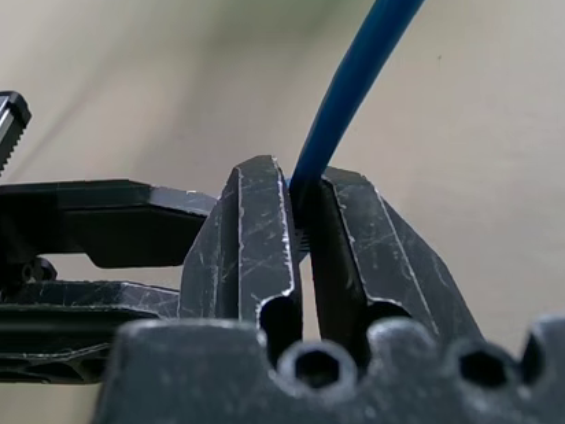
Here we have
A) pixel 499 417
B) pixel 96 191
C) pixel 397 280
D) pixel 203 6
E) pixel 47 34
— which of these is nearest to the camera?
pixel 499 417

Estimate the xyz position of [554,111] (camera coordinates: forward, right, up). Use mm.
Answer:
(132, 66, 24)

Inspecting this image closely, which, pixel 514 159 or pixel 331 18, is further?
pixel 331 18

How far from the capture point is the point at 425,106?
149 millimetres

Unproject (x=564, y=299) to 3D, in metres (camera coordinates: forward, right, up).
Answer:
(0.114, 0.057, -0.018)

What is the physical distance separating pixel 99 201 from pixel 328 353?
3.95 inches

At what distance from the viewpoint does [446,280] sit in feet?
0.237

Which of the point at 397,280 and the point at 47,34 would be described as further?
the point at 47,34

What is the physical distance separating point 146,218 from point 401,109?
76 millimetres

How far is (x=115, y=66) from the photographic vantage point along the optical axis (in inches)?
8.74

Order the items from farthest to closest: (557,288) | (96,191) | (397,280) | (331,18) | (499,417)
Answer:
(331,18)
(96,191)
(557,288)
(397,280)
(499,417)

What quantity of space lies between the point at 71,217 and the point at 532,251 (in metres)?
0.112

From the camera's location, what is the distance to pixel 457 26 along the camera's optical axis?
6.14 inches

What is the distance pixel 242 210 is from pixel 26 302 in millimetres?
66

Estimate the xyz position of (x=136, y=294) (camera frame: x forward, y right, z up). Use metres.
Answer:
(0.116, -0.031, -0.018)

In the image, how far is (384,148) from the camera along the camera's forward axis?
14.9 centimetres

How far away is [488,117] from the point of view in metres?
0.140

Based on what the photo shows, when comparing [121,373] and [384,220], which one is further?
[384,220]

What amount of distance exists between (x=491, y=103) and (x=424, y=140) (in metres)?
0.019

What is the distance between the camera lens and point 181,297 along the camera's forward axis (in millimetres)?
69

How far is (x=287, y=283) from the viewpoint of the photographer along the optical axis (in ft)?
0.219

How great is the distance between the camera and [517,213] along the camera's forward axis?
0.413 feet
